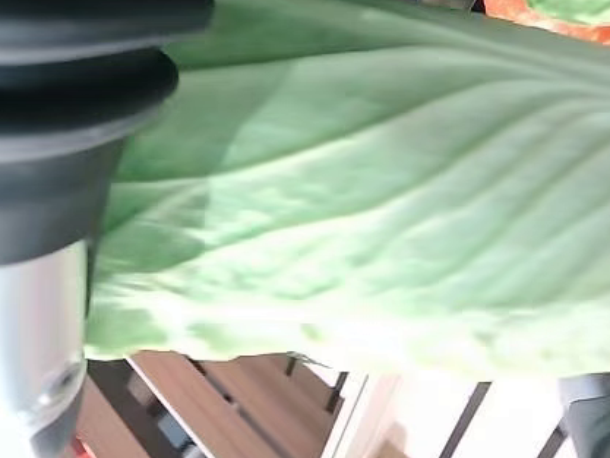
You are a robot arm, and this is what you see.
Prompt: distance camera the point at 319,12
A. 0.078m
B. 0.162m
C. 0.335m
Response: A

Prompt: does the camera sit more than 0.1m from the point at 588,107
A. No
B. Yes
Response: A

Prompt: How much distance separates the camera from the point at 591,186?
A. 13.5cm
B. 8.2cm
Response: B

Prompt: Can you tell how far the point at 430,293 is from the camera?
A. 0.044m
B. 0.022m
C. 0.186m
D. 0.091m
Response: D

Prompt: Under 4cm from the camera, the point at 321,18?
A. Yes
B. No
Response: B

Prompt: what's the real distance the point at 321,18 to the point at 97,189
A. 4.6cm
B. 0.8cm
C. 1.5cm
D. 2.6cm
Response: A

